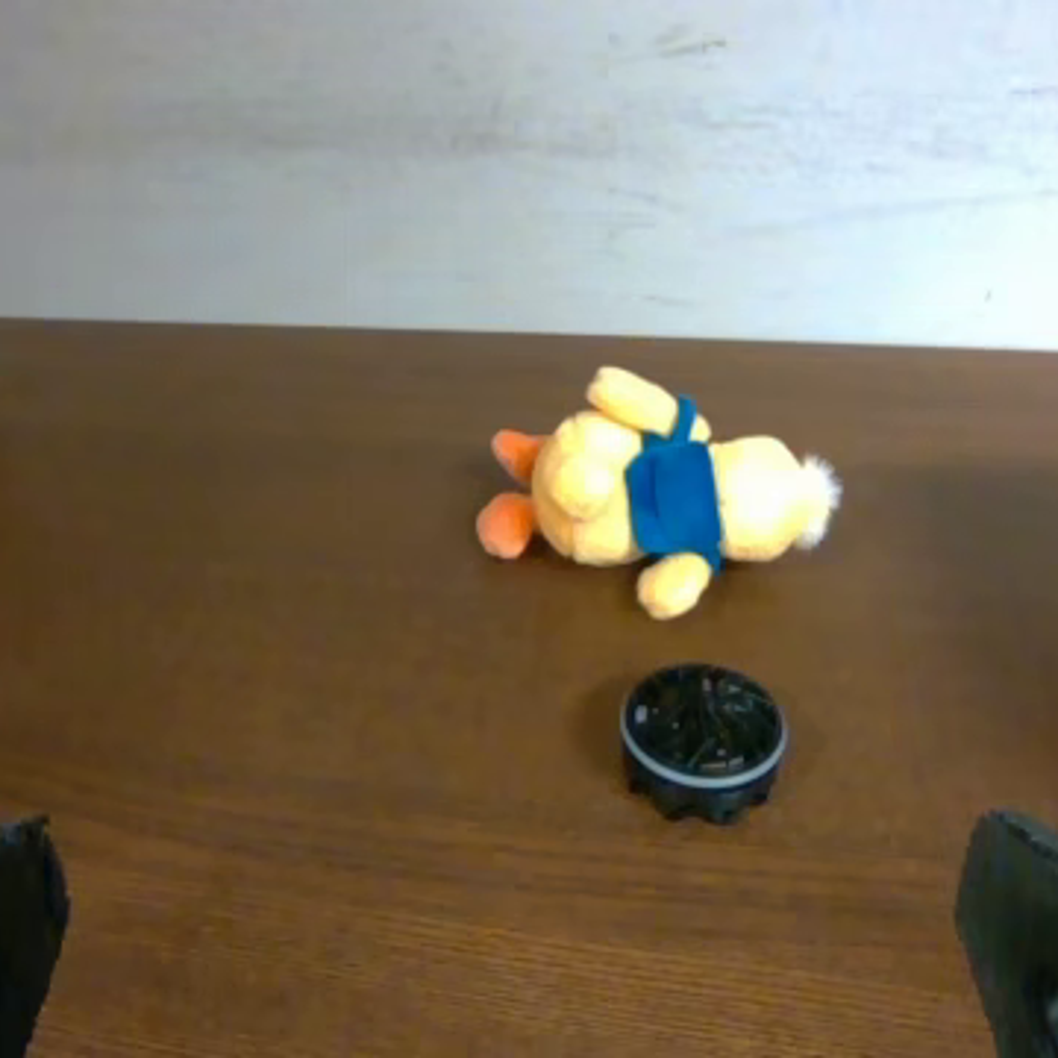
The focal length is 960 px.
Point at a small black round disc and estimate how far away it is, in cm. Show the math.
Location: (700, 718)
Edges: (624, 743), (786, 743)
Apparent size = 786 - 624 = 162 px
True size ≈ 5.0 cm
Distance = focal length × true size / apparent size = 960 × 5.0 / 162 = 29.6 cm
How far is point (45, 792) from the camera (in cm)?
31.9
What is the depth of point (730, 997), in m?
0.251
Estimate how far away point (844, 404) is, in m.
0.523
